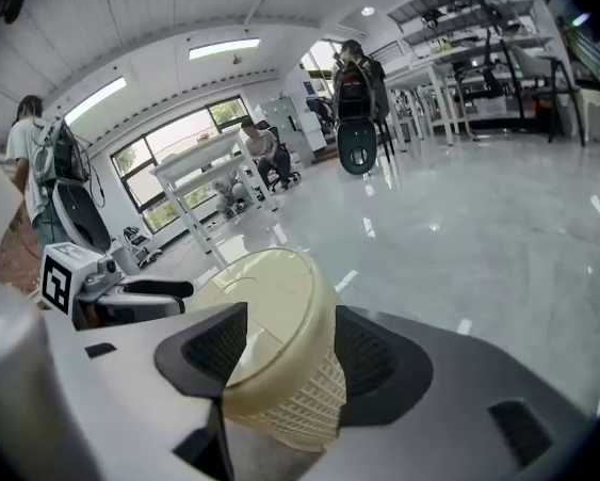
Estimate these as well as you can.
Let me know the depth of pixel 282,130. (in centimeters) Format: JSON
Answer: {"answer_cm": 331.8}
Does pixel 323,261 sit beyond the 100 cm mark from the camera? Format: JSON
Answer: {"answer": false}
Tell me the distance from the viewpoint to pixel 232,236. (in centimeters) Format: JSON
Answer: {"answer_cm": 131.8}
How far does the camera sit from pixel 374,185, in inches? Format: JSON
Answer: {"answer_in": 38.4}
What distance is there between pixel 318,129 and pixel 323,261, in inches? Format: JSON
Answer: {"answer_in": 171.2}
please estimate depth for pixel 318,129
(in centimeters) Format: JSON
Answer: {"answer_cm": 370.2}
